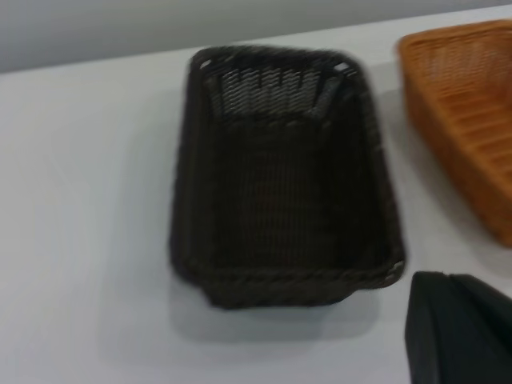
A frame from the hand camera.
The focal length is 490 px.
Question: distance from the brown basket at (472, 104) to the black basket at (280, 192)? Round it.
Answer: Approx. 32 cm.

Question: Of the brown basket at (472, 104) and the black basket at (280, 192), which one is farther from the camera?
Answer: The brown basket.

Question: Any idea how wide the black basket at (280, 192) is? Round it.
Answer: Approx. 20 cm.

